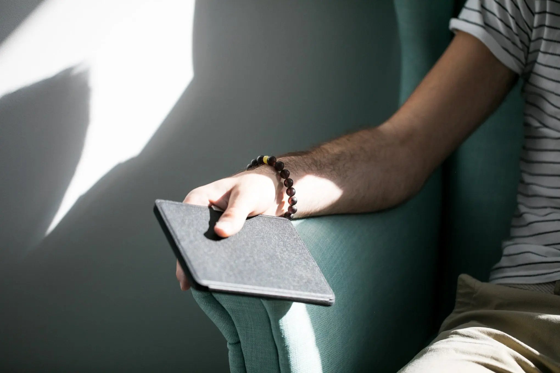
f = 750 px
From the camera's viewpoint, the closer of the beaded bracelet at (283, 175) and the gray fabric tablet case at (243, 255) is the gray fabric tablet case.
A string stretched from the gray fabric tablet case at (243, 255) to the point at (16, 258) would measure 33.7 centimeters.
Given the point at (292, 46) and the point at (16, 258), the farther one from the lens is the point at (292, 46).
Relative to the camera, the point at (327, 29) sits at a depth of 103.2 centimeters.
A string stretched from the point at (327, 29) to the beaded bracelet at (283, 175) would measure 34.8 centimeters.
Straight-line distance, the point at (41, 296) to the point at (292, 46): 44.9 centimeters.
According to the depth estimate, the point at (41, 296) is 87.4 centimeters from the camera.
